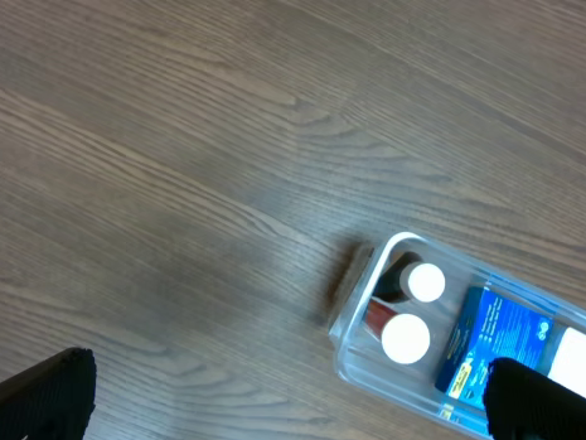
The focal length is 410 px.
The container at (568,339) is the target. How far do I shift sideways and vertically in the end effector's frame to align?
Right: 274 millimetres / down: 201 millimetres
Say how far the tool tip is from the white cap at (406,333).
209 millimetres
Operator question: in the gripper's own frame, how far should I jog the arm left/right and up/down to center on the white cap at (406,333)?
Right: 82 millimetres / down: 118 millimetres
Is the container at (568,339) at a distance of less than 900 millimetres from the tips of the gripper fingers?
Yes
